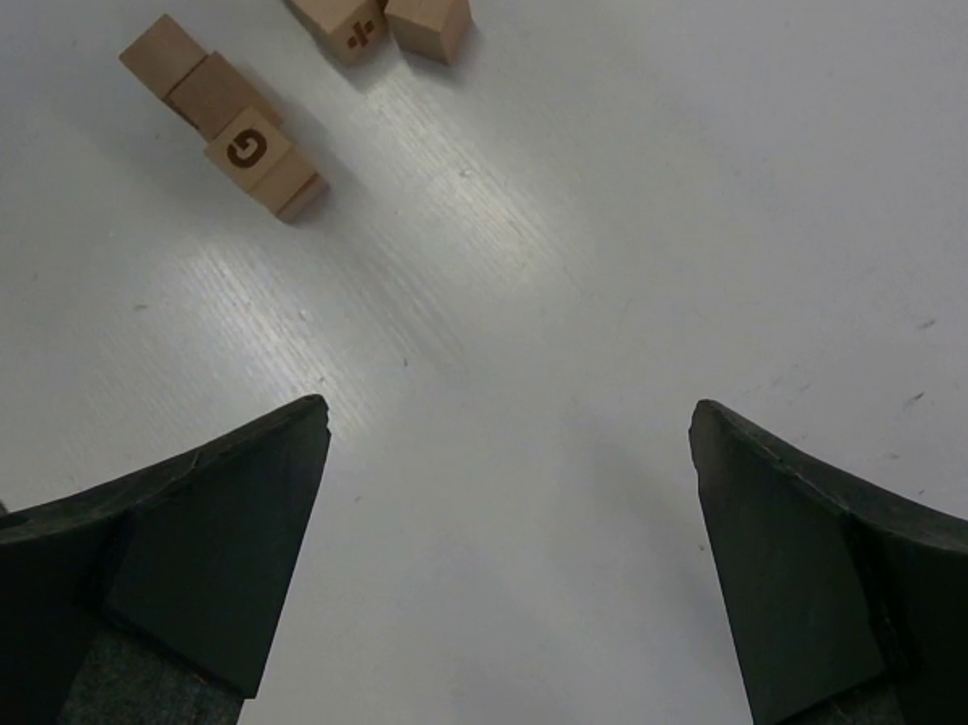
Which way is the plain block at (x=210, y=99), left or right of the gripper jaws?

Left!

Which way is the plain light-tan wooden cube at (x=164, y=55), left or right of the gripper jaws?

Left!

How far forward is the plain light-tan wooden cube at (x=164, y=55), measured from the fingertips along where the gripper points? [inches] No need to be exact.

8 in in the pointing direction.

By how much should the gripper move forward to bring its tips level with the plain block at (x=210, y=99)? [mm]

176 mm along the approach axis.

